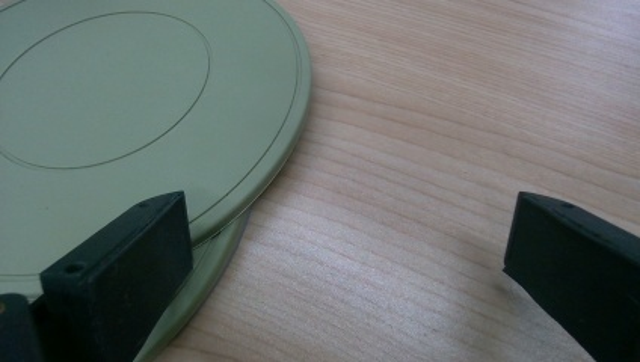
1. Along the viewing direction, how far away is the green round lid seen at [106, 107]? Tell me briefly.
Measured from the camera, the green round lid seen at [106, 107] is 118 mm away.
